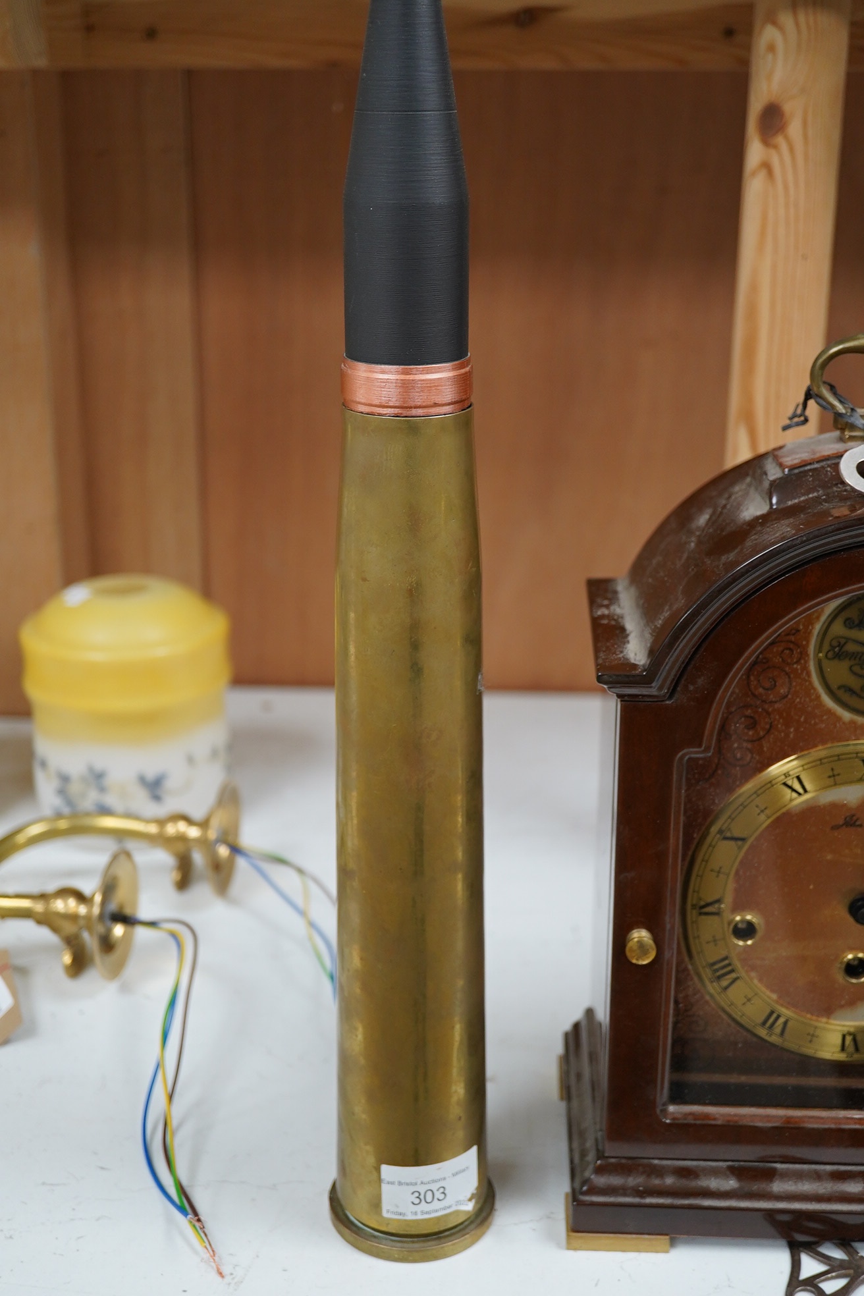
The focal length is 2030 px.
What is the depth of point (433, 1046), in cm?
76.1
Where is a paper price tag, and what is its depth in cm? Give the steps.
Location: (429, 1187)
Edge pixels: (381, 1199), (477, 1177)
Size in pixels = sqrt((477 - 381)^2 + (1199 - 1177)^2) = 98 px
Real size ≈ 3.7 cm
Depth = focal length * real size / size in pixels = 2030 * 3.7 / 98 = 76.6 cm
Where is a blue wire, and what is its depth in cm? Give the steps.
Location: (152, 1085)
Edge pixels: (162, 927), (164, 1199)
Size in pixels = sqrt((164 - 162)^2 + (1199 - 927)^2) = 272 px
Real size ≈ 10.8 cm
Depth = focal length * real size / size in pixels = 2030 * 10.8 / 272 = 80.6 cm
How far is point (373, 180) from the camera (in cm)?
68.7
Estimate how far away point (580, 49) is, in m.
1.030
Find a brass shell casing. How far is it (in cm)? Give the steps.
Location: (408, 823)
Edge pixels: (408, 421), (408, 1257)
Size in pixels = 1257 - 421 = 836 px
Real size ≈ 30.5 cm
Depth = focal length * real size / size in pixels = 2030 * 30.5 / 836 = 74.1 cm
